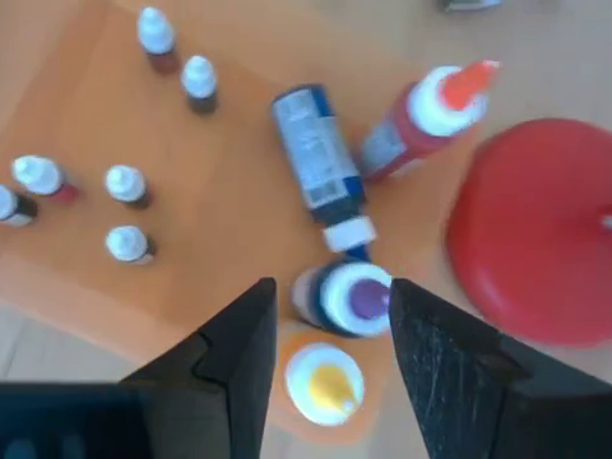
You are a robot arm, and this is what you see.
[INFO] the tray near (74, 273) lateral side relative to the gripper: left
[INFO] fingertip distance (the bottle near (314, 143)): 137mm
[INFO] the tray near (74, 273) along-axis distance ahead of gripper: 114mm
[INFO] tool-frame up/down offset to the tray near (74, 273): 51mm down
